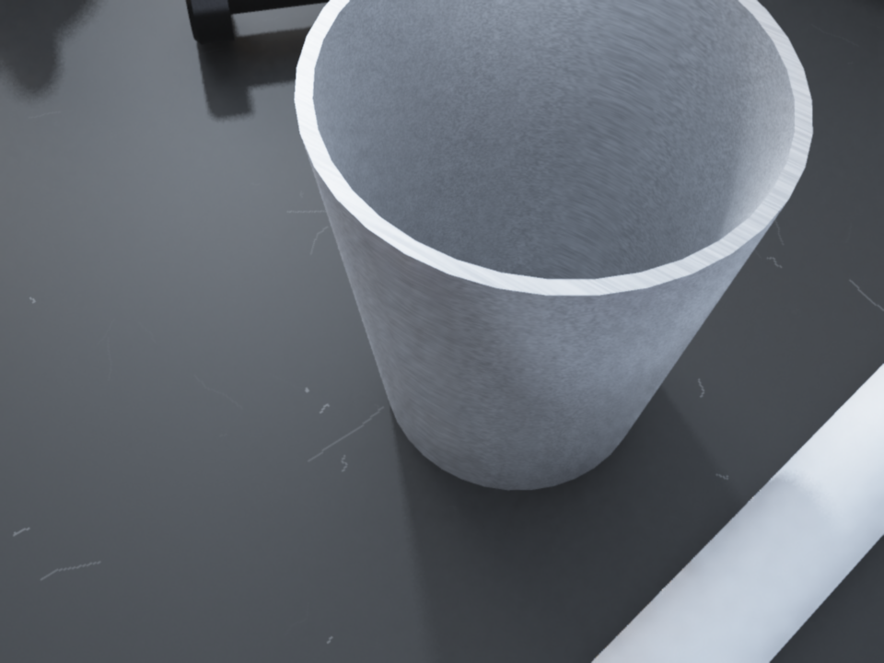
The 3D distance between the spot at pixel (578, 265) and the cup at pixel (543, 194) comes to 2.3 centimeters.
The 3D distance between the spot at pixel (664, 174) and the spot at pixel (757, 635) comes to 9.8 centimeters.
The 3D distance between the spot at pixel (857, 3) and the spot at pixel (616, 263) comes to 15.0 centimeters.
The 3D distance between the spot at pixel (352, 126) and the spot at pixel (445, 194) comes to 4.8 centimeters.
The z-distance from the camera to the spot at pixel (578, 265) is 28.7 centimeters.
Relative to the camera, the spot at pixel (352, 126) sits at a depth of 22.6 centimeters.
